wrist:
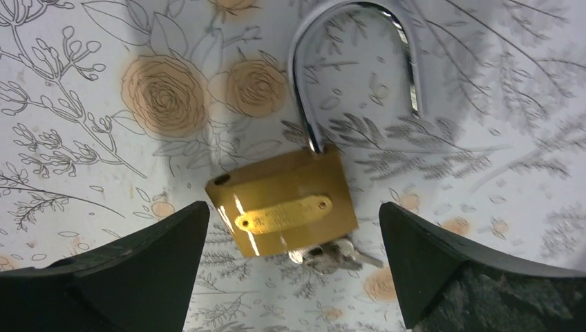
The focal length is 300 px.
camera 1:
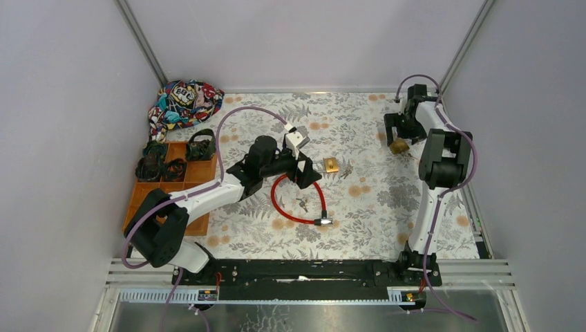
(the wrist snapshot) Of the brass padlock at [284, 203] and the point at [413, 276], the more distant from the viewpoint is the brass padlock at [284, 203].
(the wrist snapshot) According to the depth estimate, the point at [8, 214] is 6.6 inches from the camera.
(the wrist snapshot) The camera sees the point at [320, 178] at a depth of 5.5 inches.
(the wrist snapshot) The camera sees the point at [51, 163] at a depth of 5.9 inches.
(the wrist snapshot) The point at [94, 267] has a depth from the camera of 2.7 inches.
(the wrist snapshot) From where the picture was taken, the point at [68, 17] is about 4.6 inches away.
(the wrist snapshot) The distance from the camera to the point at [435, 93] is 5.3 inches.
